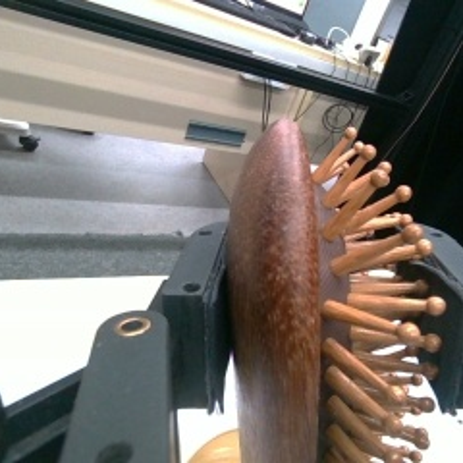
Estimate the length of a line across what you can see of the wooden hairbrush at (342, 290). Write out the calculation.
Physical size ≈ 4.3 cm
Endpoints: (230, 292), (427, 289)
Size in pixels = √((427 - 230)² + (292 - 289)²) = 197 px
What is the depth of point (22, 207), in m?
1.329
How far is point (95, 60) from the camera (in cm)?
112.4
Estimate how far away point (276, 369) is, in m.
0.070
